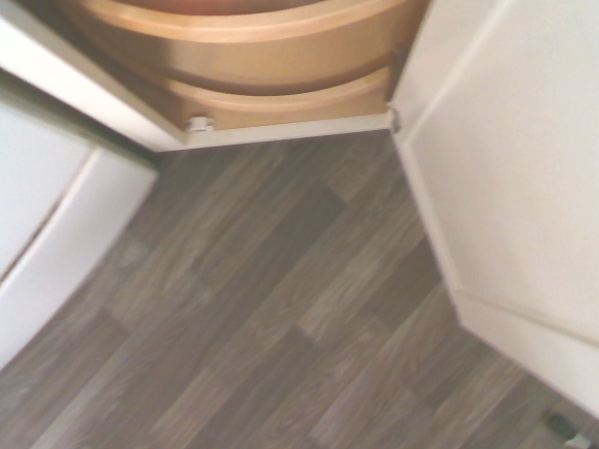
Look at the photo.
Query: Depth estimate for the cabinet door seen at [519, 157], please. Reply in plain English.
Result: I'd say 42.8cm.
Query: Depth estimate for the shelf rims seen at [278, 25], please. Reply in plain English.
Result: I'd say 57.3cm.
Query: Depth estimate for pixel [353, 311], please. Reply in plain English.
Result: I'd say 101.5cm.
